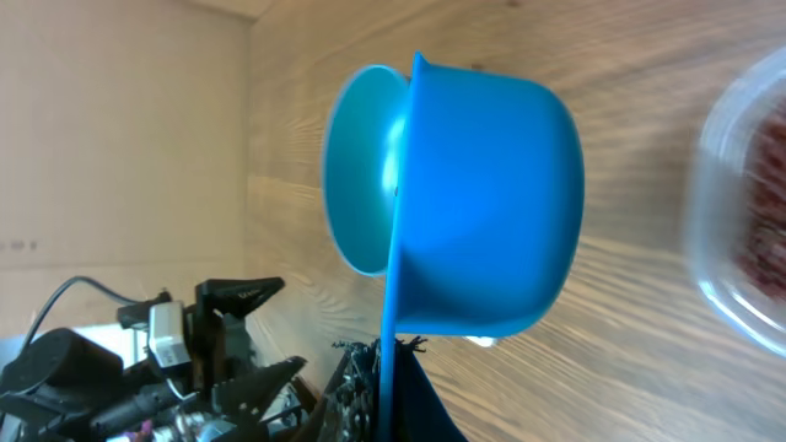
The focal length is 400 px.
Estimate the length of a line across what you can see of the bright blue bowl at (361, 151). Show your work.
Real span ≈ 16.5 cm
Opposite edges: (349, 264), (371, 66)
Apparent span = √((371 − 349)² + (264 − 66)²) = 199 px
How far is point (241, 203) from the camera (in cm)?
104.9
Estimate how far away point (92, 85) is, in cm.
82.4
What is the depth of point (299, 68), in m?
0.721
